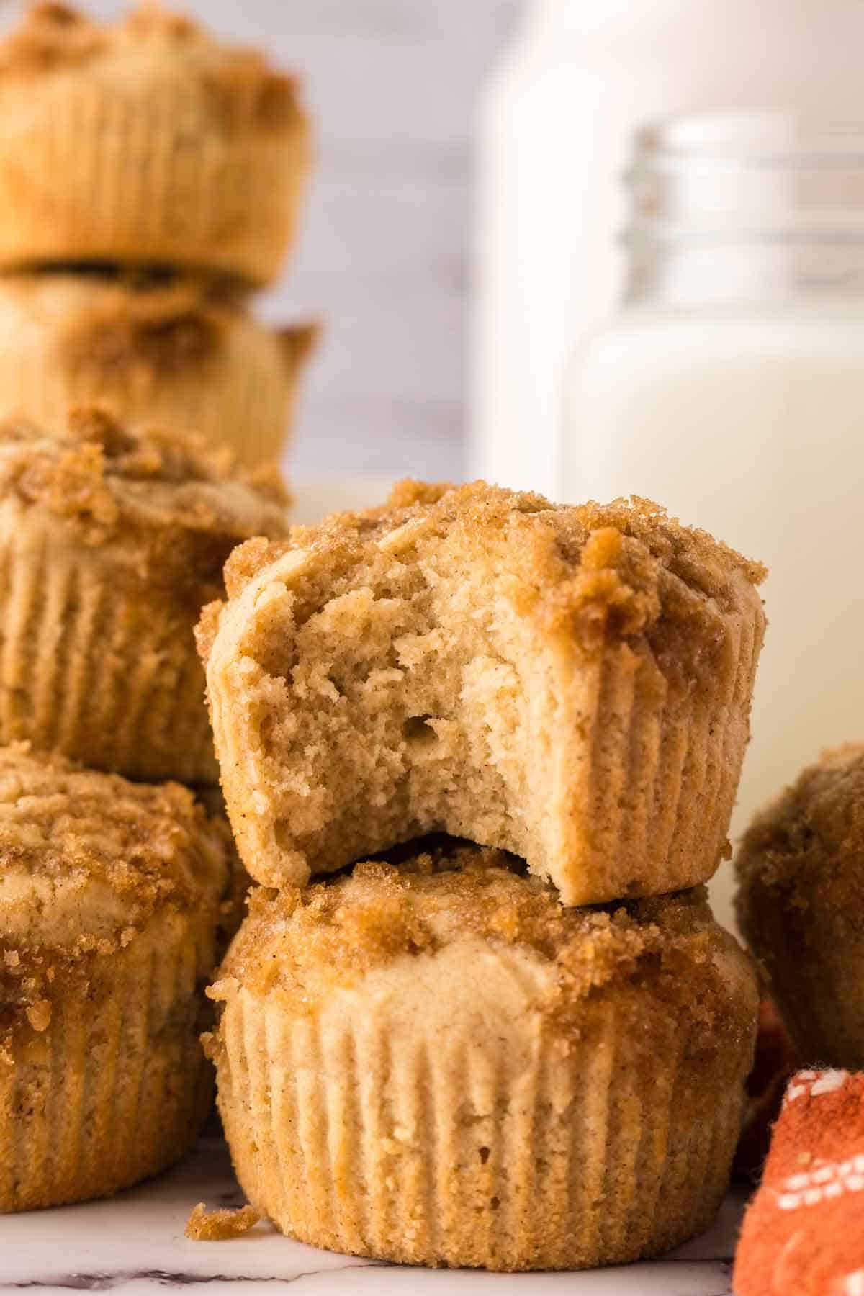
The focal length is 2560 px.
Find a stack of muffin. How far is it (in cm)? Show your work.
Location: (509, 924)
Opposite edges: (477, 484), (489, 1268)
Apparent size = sqrt((489 - 477)**2 + (1268 - 484)**2) = 784 px
Physical size ~ 9.8 cm
Distance = focal length * physical size / apparent size = 2560 * 9.8 / 784 = 32.0 cm
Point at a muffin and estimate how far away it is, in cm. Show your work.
Location: (487, 688)
Opposite edges: (207, 680), (752, 688)
Apparent size = sqrt((752 - 207)**2 + (688 - 680)**2) = 545 px
Physical size ~ 6.8 cm
Distance = focal length * physical size / apparent size = 2560 * 6.8 / 545 = 31.9 cm
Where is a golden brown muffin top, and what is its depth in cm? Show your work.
Location: (536, 555)
Opposite edges: (237, 551), (762, 578)
Apparent size = sqrt((762 - 237)**2 + (578 - 551)**2) = 526 px
Physical size ~ 6.5 cm
Distance = focal length * physical size / apparent size = 2560 * 6.5 / 526 = 31.6 cm
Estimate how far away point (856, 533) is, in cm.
42.3
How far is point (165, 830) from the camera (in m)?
0.354
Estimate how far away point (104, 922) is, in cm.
33.7
